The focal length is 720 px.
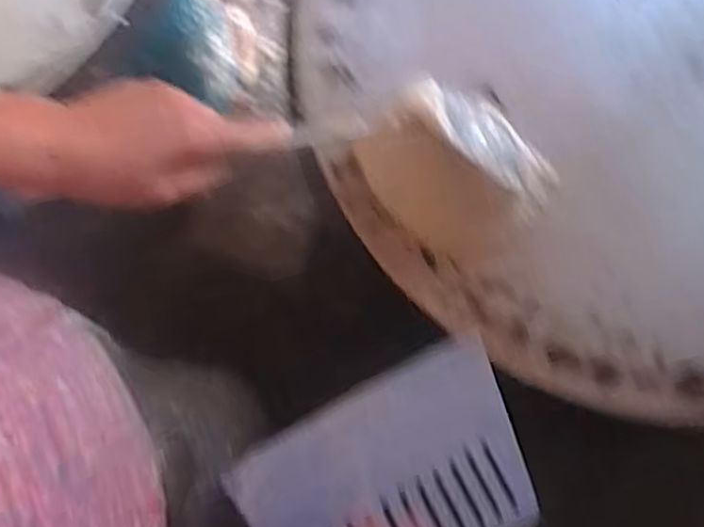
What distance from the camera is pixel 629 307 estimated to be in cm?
55.6

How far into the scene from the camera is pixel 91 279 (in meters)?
1.153

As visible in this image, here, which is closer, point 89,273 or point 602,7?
point 602,7

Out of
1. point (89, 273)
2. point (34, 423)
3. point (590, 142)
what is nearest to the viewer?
point (34, 423)

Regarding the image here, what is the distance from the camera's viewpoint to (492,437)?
18.77 inches

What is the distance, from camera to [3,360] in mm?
333

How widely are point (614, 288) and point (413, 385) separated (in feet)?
0.608

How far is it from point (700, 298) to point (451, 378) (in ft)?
0.714

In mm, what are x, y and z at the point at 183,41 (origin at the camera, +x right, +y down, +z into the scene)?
(-206, -275, 874)

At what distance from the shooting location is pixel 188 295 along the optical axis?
3.984ft

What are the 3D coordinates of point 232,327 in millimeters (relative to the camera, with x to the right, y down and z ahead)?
(-202, 103, 1300)

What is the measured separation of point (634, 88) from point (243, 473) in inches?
16.43

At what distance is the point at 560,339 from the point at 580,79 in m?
0.214

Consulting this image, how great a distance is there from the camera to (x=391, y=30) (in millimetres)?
596

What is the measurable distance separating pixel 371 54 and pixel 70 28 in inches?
10.13

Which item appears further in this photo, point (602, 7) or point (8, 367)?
point (602, 7)

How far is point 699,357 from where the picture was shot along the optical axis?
1.796ft

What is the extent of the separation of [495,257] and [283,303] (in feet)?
2.559

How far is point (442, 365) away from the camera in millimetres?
492

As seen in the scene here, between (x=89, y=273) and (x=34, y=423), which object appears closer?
(x=34, y=423)

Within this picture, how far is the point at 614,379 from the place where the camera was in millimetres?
552

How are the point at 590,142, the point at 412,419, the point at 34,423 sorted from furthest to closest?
the point at 590,142 → the point at 412,419 → the point at 34,423

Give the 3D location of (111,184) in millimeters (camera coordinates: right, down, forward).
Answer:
(-131, -45, 407)
